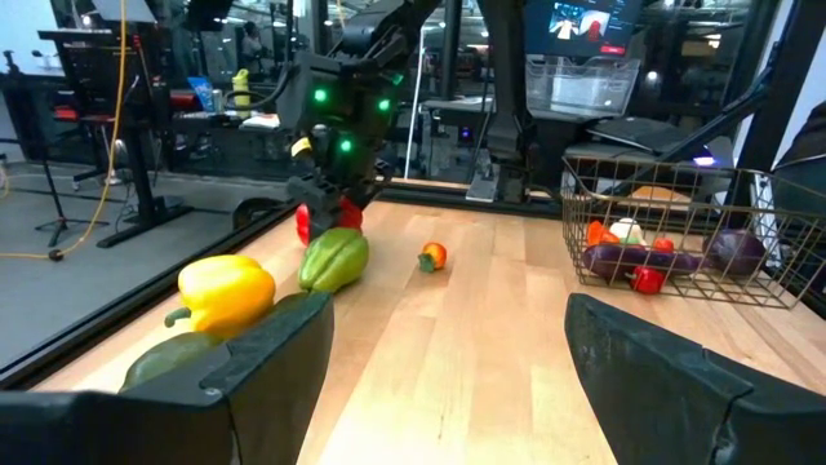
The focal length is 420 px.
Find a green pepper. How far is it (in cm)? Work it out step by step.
Location: (337, 256)
Edge pixels: (305, 256), (367, 263)
Apparent size = √((367 - 305)² + (263 - 256)²) = 62 px
Actual size ≈ 7.0 cm
Distance = focal length · actual size / apparent size = 420 · 7.0 / 62 = 47.4 cm
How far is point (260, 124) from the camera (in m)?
2.10
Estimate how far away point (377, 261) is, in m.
0.56
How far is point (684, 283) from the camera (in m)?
0.54
